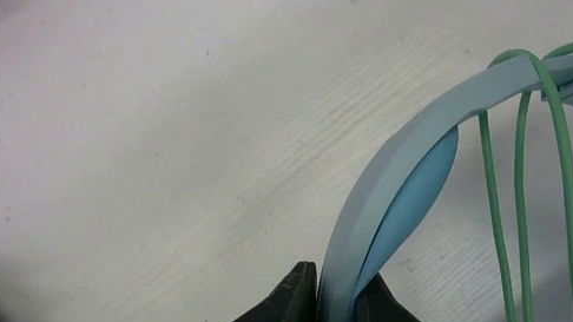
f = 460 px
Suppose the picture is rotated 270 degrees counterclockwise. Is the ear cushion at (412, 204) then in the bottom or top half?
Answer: bottom
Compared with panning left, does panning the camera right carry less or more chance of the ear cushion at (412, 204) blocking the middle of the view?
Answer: more
